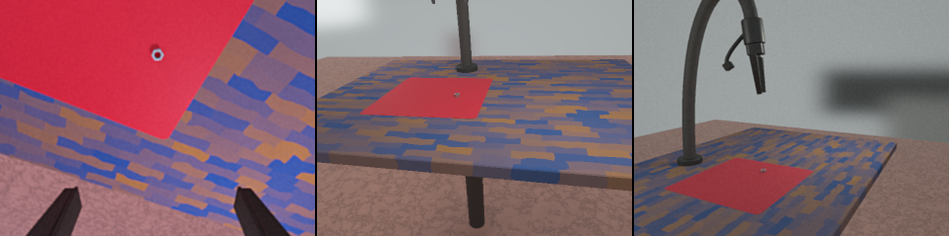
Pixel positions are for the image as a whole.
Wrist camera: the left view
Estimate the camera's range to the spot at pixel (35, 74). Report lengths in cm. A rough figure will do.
36 cm from the camera.

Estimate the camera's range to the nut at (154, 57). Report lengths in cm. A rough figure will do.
34 cm from the camera.

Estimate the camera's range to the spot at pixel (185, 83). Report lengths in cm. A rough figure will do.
37 cm from the camera.

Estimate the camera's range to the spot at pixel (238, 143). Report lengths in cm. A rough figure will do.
43 cm from the camera.

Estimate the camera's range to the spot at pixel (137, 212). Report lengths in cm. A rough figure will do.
200 cm from the camera.

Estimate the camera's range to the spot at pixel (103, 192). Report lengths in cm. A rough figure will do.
186 cm from the camera.

